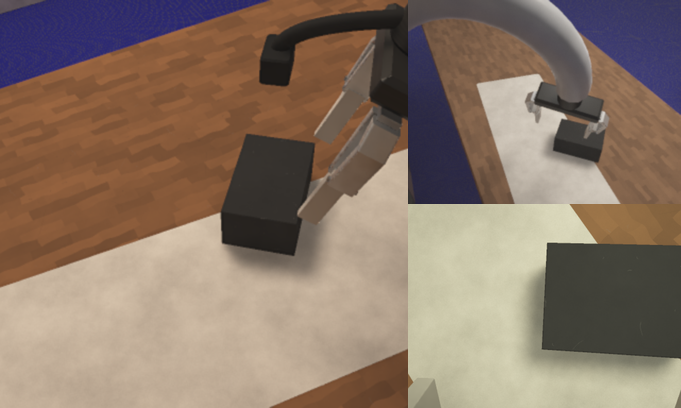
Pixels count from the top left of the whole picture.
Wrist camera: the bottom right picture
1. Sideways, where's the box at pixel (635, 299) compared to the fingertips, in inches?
right: 2.1in
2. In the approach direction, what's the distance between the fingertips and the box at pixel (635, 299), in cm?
6.4cm
